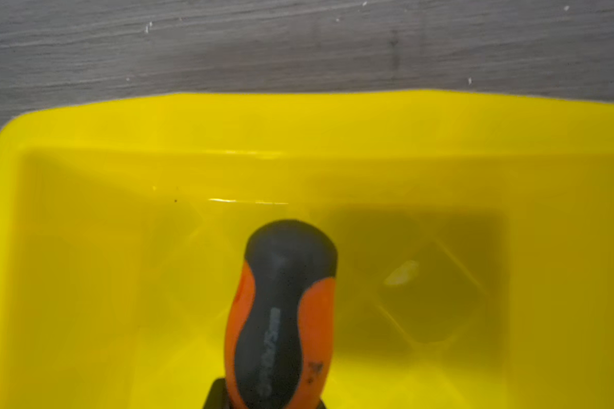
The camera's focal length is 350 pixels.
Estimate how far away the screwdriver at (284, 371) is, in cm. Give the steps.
Physical span ≈ 2.2 cm
Opposite edges: (225, 368), (326, 374)
Span in the image = √((326 − 225)² + (374 − 368)²) = 101 px
Depth = focal length × physical span ÷ span in the image = 350 × 2.2 ÷ 101 = 7.6 cm
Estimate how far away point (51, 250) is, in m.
0.106
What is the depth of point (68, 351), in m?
0.115
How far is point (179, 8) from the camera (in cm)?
17.5
